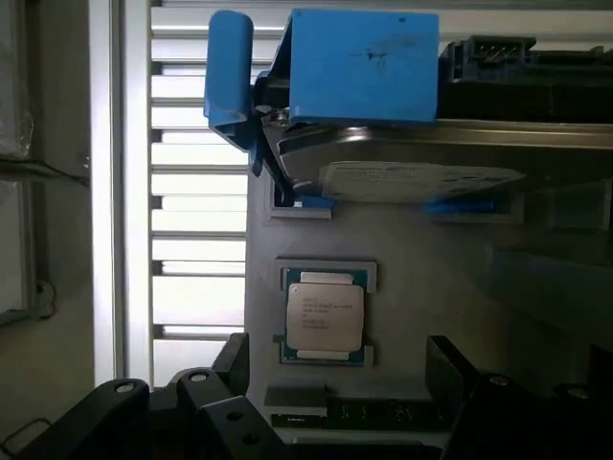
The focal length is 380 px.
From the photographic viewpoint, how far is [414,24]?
65mm

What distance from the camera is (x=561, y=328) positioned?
15.6cm

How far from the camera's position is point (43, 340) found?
1.07 meters

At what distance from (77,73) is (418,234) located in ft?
3.78

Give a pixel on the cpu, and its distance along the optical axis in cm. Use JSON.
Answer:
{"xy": [327, 315], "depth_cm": 20.8}

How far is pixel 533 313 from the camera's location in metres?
0.18

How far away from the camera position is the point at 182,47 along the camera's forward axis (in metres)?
0.23

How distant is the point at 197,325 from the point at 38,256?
42.16 inches

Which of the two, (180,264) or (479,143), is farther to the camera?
(180,264)

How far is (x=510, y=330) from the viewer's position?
0.22 m

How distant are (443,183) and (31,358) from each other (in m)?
1.32

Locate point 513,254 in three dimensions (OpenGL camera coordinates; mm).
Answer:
(109, -10, -196)

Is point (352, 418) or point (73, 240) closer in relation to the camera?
point (352, 418)

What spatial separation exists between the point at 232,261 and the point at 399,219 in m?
0.10

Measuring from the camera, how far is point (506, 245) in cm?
21.8

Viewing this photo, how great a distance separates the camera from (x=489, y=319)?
0.722 feet

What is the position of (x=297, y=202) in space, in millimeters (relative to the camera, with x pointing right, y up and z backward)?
(-5, 18, -218)

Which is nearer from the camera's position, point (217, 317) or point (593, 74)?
point (593, 74)
